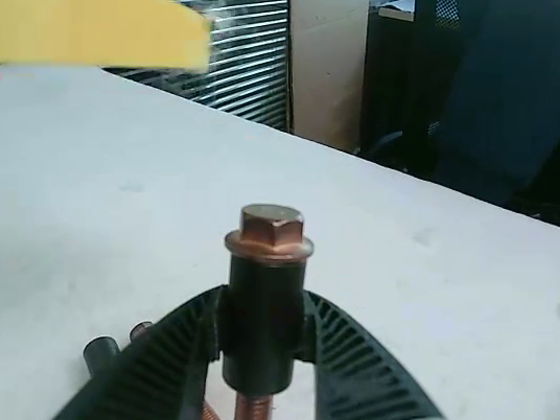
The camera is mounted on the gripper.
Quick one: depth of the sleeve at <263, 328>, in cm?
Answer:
I'd say 11.9 centimetres.
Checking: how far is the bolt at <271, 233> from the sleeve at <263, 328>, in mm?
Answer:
25 millimetres
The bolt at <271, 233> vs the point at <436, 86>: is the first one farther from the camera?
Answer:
no
